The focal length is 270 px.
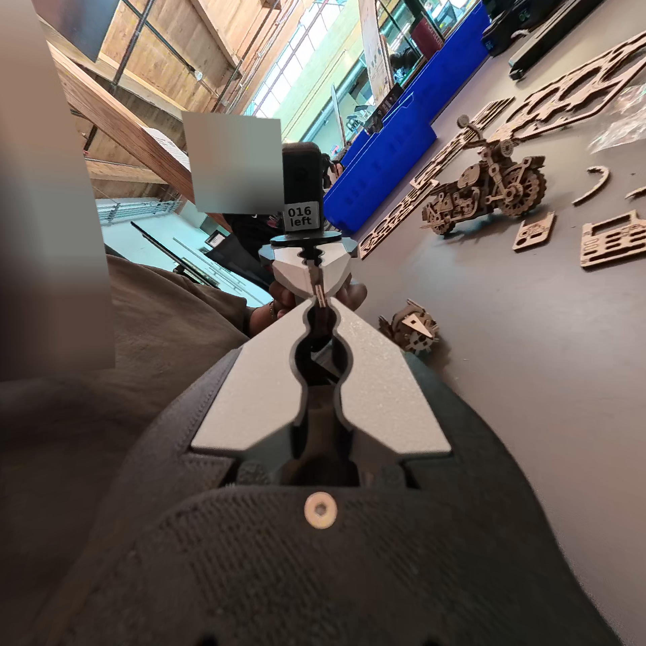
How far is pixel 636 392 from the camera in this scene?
106mm

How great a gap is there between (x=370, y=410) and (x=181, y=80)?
19.608ft

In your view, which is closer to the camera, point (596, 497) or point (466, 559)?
point (466, 559)

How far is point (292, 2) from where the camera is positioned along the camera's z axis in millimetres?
4496

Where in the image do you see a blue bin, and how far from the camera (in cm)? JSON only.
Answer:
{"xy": [384, 157], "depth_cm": 59.4}

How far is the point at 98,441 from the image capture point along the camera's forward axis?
0.624 ft

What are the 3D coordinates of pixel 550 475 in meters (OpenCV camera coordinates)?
(0.094, 0.062, 0.111)

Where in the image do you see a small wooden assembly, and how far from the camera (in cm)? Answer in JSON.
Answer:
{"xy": [412, 328], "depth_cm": 19.9}

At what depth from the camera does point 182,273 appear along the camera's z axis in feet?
3.087

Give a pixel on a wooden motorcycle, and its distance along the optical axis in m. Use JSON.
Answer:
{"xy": [489, 188], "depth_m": 0.238}

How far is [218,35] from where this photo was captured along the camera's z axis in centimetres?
387.1

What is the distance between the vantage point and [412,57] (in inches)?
150.14

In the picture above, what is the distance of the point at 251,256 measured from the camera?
1.485 meters

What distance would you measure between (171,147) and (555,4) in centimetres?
203.4

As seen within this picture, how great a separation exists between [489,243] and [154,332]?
327mm

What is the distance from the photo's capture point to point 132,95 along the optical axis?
3497mm

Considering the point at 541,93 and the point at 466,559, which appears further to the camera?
the point at 541,93

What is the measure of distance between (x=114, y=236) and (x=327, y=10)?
5.228 metres

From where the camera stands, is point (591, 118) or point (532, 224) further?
point (591, 118)

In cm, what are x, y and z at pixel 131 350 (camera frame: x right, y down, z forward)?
(-17.9, 2.5, 25.4)
